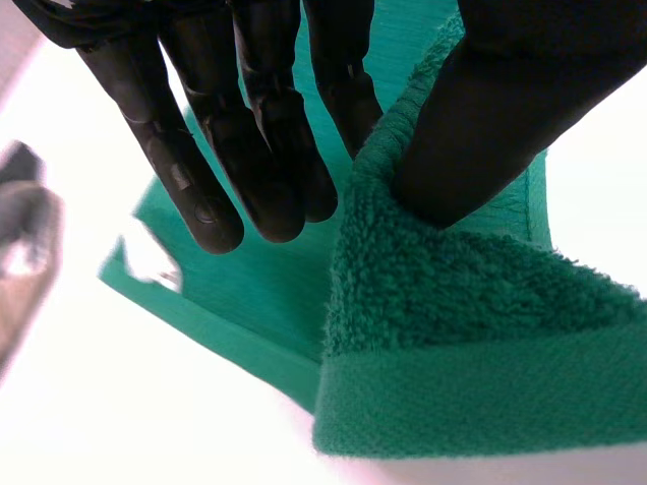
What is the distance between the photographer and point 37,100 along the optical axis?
0.508 meters

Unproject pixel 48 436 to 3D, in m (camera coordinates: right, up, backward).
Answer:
(-0.197, -0.139, -0.282)

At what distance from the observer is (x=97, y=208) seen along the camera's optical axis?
345mm

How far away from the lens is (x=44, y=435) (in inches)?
11.15

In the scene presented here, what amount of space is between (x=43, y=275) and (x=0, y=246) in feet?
0.240

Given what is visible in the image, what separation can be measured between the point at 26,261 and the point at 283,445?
11.20 inches

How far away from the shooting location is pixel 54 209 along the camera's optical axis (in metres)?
0.359

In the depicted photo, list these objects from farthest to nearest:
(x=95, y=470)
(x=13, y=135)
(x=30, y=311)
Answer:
(x=13, y=135) → (x=30, y=311) → (x=95, y=470)

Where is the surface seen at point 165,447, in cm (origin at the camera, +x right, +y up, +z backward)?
(-10.4, -13.5, -25.9)

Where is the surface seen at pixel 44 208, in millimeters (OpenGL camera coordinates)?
(-256, 31, -364)

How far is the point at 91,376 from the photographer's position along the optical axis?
11.34 inches

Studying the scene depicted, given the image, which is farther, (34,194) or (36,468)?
(34,194)

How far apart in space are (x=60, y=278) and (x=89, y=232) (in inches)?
1.71

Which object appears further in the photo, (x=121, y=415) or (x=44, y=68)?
(x=44, y=68)

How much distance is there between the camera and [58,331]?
12.16 inches

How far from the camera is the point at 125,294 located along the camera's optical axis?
299 millimetres

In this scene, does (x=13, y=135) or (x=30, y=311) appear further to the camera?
(x=13, y=135)

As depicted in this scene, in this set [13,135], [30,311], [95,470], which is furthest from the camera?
[13,135]

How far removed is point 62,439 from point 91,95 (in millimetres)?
342

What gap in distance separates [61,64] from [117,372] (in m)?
0.431

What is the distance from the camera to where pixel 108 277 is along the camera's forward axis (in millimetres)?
309

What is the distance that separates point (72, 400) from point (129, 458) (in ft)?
0.212

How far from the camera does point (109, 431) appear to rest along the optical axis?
0.892ft
